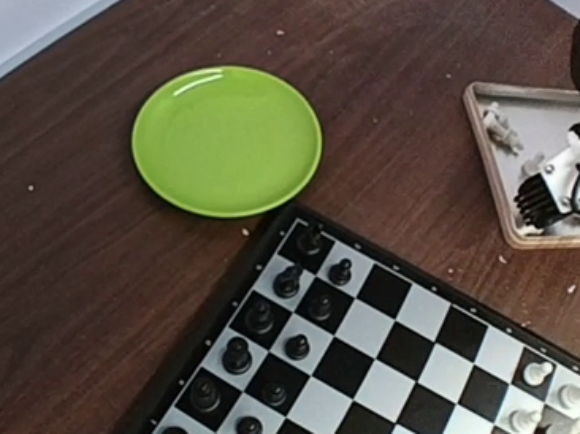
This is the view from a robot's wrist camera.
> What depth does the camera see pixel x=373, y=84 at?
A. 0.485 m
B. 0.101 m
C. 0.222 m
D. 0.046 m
A
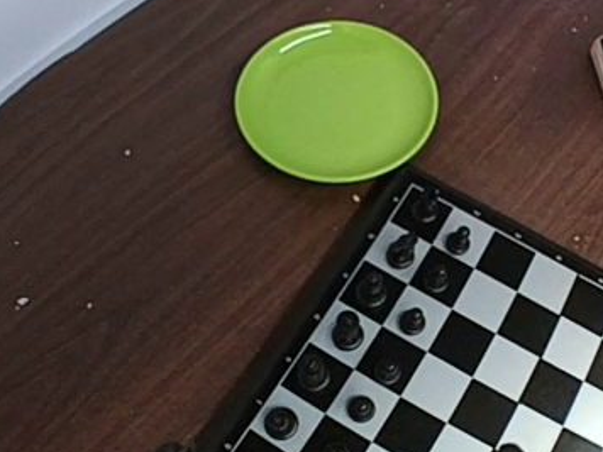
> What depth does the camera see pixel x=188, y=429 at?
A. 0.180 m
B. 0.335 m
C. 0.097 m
B
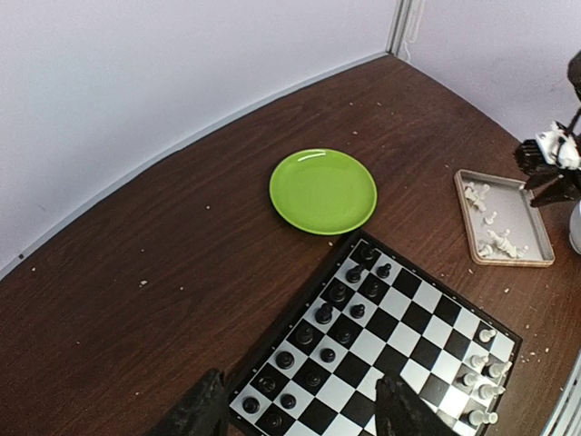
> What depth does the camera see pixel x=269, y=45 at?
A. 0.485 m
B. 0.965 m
A
